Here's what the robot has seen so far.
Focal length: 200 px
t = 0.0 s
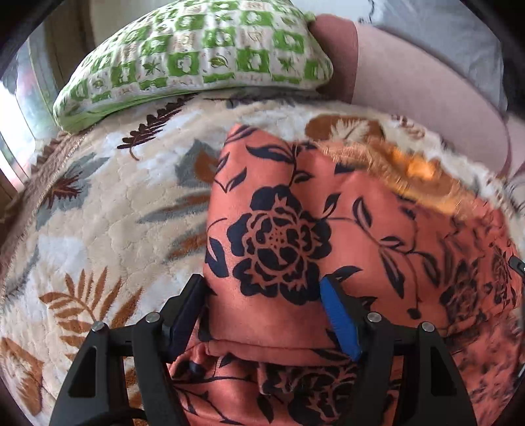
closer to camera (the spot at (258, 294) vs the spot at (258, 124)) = spot at (258, 294)
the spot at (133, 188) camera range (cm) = 18.3
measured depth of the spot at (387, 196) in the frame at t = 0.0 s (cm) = 14.2
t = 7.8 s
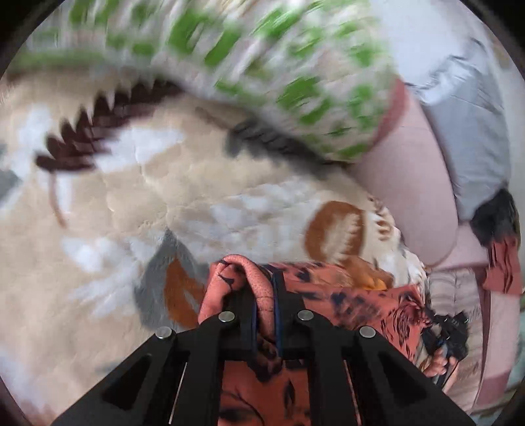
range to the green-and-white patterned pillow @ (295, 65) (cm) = 12.9
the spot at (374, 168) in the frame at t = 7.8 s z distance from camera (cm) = 34.0
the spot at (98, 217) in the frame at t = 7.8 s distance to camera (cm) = 11.1
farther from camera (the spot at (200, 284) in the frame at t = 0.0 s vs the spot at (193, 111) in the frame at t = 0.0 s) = spot at (193, 111) in the frame at t = 0.0 s
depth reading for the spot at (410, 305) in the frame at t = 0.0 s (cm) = 10.5
